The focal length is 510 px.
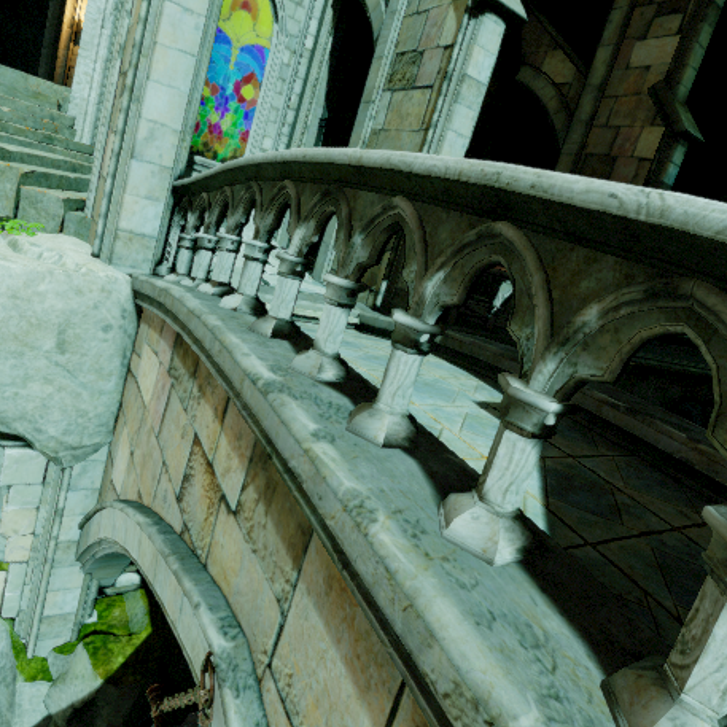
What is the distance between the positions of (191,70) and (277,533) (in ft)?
17.3

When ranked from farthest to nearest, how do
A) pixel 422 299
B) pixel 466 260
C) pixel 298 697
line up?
1. pixel 298 697
2. pixel 422 299
3. pixel 466 260

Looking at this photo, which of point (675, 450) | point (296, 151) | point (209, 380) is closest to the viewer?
point (296, 151)

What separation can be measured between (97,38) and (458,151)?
299 inches

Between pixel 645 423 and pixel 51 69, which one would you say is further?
pixel 51 69

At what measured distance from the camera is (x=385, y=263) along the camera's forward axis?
831 centimetres

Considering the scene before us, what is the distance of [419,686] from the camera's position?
1.62 metres

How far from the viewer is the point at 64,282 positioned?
529cm

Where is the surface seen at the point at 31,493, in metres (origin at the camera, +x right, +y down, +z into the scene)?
(-4.34, 1.66, 6.74)

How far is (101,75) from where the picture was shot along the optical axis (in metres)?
9.44

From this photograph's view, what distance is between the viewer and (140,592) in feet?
27.0

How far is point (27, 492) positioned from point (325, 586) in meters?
6.14

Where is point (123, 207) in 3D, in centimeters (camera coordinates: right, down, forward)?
(-280, -183, 569)

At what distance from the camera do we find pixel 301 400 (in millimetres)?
2506

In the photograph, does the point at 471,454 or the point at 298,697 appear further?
the point at 471,454

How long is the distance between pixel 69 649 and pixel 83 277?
5414 millimetres

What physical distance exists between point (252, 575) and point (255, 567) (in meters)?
0.06

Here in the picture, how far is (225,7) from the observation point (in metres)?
17.6

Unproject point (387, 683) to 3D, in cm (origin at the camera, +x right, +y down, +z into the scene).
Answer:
(8, 110, 192)

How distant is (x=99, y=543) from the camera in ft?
20.5

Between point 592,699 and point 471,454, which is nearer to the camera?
point 592,699

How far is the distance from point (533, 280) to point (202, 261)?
4097mm

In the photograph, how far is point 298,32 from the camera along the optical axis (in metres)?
11.4
